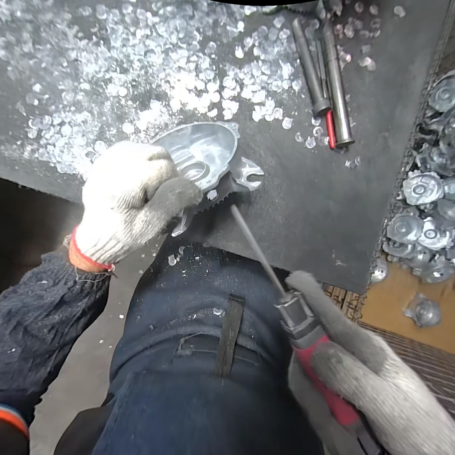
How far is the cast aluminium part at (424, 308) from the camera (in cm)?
94.5
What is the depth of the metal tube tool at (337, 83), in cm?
31.5
